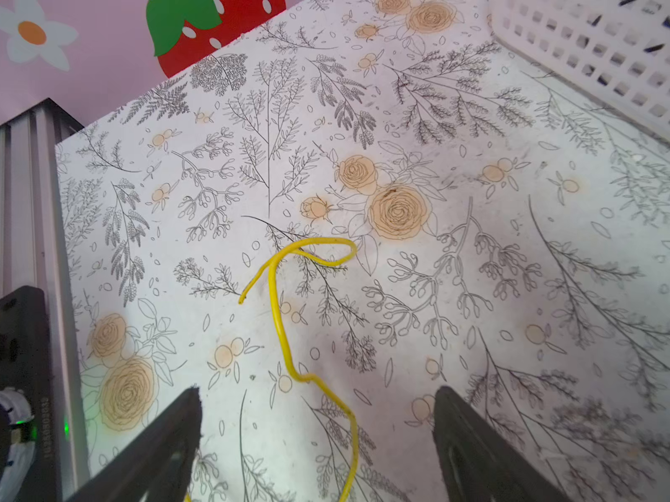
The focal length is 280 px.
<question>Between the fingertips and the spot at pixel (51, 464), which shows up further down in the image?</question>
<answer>The spot at pixel (51, 464).</answer>
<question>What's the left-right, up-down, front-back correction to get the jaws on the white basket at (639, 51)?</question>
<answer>0.167 meters to the right, 0.105 meters up and 0.107 meters forward.</answer>
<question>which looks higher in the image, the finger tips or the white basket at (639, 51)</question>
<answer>The white basket at (639, 51).</answer>
